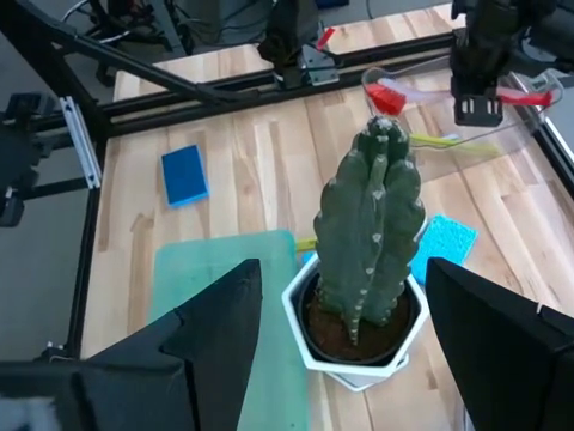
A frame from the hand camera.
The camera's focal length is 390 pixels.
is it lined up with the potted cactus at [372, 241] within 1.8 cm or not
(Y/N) N
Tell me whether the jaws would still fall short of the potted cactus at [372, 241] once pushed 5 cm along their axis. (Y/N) Y
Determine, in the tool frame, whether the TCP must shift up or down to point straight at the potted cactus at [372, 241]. down
